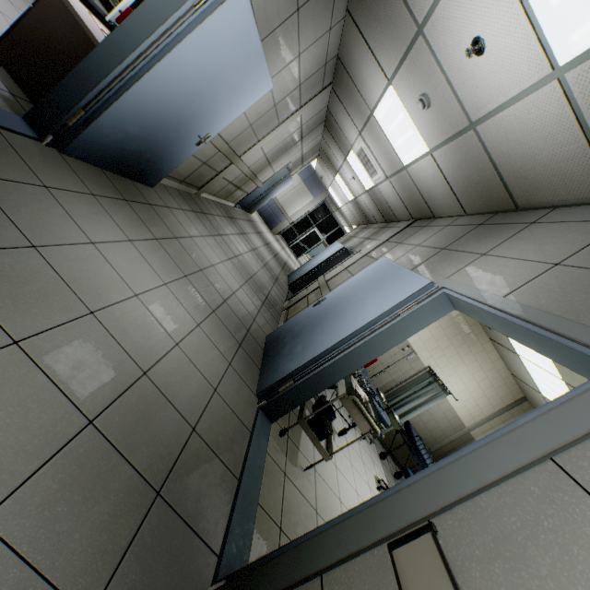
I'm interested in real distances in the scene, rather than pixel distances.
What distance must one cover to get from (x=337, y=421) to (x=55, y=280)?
4512 millimetres

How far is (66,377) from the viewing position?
57.6 inches

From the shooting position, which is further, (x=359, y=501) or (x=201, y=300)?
(x=359, y=501)

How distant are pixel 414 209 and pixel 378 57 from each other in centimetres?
269

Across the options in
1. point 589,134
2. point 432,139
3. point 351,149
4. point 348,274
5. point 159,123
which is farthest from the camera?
point 351,149

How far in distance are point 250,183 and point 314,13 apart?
16.4 ft

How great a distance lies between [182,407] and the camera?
2033 millimetres

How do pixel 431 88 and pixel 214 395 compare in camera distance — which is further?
pixel 431 88

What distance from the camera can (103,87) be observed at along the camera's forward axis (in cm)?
237

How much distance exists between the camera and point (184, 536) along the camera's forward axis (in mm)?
1498

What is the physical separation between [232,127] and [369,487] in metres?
5.76

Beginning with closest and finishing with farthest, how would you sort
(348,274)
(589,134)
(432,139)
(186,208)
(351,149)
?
(589,134) < (432,139) < (186,208) < (348,274) < (351,149)

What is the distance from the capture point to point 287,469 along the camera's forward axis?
2719 millimetres

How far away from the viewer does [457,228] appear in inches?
152

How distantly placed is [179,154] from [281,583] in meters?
4.05

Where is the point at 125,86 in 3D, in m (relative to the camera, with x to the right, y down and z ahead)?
(-1.38, -1.71, 2.41)

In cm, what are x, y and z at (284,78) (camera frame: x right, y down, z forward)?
(-15, -303, 413)

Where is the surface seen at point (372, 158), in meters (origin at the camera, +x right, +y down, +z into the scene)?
(1.52, -2.68, 5.77)

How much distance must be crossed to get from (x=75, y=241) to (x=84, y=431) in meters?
1.37

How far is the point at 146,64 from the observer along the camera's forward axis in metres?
2.38

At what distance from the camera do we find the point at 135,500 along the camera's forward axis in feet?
4.59

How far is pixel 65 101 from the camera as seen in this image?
2.35 m

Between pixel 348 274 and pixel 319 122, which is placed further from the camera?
pixel 319 122
